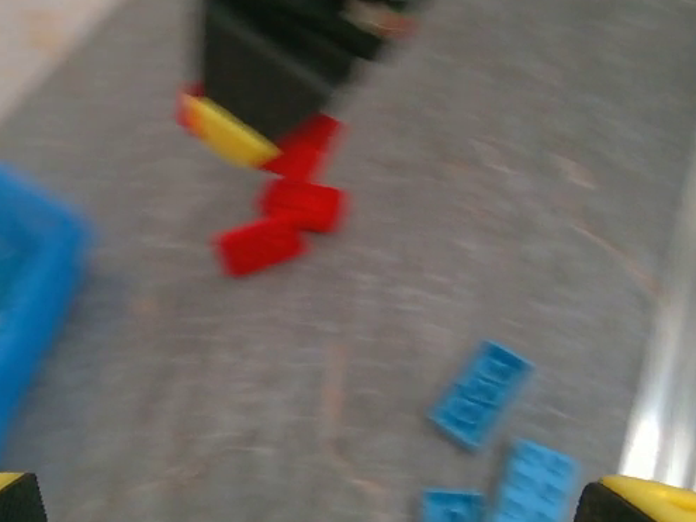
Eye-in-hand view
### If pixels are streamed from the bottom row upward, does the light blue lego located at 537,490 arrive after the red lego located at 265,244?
No

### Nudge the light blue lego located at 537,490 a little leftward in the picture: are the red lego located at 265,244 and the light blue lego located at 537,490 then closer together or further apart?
Closer together

